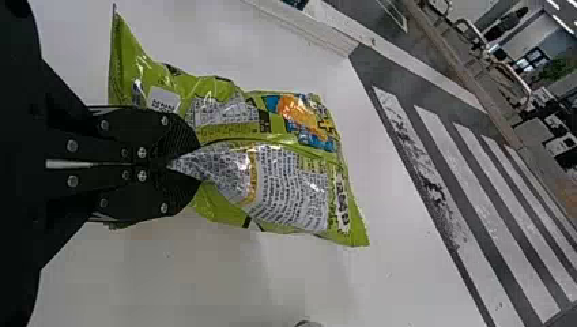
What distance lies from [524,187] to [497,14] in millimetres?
9291

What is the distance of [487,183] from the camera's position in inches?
131.60

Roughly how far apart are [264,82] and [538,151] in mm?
7655

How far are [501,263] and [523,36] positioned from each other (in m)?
12.50

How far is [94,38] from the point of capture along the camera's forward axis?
1.114 feet

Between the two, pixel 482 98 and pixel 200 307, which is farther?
pixel 482 98

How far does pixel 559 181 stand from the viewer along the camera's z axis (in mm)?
5783

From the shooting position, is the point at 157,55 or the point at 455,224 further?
the point at 455,224

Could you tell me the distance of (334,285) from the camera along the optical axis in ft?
1.06

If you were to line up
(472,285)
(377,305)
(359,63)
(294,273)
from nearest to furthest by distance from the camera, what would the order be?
(294,273) → (377,305) → (472,285) → (359,63)

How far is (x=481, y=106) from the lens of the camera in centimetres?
572.2

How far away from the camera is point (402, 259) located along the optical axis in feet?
1.37

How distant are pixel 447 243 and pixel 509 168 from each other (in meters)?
3.15

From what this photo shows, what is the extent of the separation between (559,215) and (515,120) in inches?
82.48

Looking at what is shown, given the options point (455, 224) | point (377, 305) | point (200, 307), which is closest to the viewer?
point (200, 307)

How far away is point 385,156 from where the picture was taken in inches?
22.19

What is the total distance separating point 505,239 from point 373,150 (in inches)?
116.40

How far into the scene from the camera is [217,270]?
25.9 cm

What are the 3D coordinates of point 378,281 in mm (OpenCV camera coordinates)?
(107, 148, 367)

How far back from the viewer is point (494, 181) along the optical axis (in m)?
3.55

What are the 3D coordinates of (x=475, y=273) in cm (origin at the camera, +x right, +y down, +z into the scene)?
(129.4, 78.8, 208.0)

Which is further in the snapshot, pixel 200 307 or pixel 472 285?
pixel 472 285

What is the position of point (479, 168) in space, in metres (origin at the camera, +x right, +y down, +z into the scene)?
(2.214, 0.072, 3.486)
